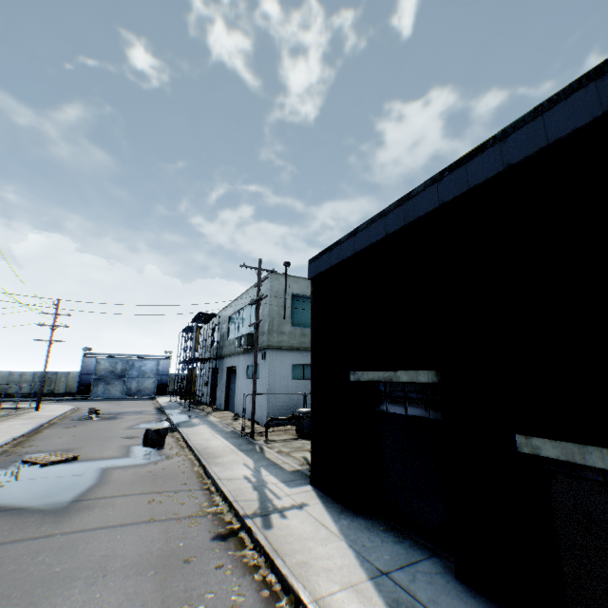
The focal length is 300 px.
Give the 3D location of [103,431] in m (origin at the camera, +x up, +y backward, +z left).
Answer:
(-7.64, -18.19, 12.02)

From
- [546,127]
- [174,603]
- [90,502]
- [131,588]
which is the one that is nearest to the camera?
[546,127]

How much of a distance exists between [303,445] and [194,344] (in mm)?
18678

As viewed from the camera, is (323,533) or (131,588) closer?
(131,588)

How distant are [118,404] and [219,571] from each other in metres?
36.4

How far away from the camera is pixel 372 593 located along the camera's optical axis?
4555 millimetres

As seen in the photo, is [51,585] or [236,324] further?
[236,324]

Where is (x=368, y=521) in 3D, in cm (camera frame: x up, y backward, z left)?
(-488, -684, -144)

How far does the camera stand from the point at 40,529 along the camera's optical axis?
22.0 ft

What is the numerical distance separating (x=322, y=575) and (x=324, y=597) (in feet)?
1.65

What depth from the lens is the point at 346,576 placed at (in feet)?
16.2

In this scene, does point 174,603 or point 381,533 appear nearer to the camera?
point 174,603

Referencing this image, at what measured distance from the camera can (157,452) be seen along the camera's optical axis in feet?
44.1

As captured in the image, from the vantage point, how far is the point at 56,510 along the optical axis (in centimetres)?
766

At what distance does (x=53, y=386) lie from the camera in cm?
4109

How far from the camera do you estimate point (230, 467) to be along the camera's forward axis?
10664 millimetres

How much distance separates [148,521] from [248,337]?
1431 cm

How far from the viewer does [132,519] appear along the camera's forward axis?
7.25 metres

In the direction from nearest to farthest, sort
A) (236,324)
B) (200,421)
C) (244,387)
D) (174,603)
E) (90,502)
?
1. (174,603)
2. (90,502)
3. (200,421)
4. (244,387)
5. (236,324)

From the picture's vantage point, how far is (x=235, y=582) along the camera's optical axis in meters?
5.06

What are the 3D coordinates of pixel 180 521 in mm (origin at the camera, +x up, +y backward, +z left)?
(-5093, -7133, 2909)

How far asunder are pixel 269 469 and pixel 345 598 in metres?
6.46

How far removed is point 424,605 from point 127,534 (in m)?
5.98
